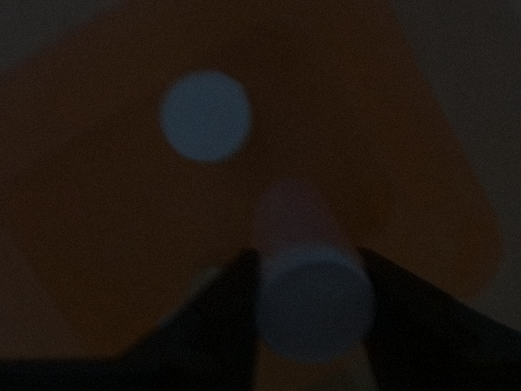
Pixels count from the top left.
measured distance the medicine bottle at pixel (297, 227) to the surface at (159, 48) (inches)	4.8
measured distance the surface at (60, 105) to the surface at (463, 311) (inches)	7.2
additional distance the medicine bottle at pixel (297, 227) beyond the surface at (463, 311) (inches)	1.2
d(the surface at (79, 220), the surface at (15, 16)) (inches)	3.7
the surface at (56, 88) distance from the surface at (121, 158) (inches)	1.7
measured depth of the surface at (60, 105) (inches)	7.4
